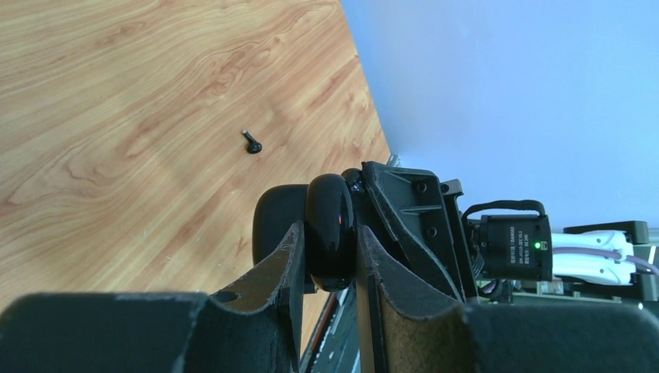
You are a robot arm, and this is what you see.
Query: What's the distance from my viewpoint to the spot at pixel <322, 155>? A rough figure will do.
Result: 57 centimeters
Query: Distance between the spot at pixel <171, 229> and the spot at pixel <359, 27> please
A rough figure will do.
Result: 59 centimeters
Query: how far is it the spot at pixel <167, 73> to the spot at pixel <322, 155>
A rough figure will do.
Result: 29 centimeters
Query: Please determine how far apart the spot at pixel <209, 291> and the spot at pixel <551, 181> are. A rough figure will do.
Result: 79 centimeters
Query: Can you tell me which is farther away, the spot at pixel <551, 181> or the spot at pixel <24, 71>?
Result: The spot at pixel <551, 181>
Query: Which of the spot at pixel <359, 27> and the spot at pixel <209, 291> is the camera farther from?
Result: The spot at pixel <359, 27>
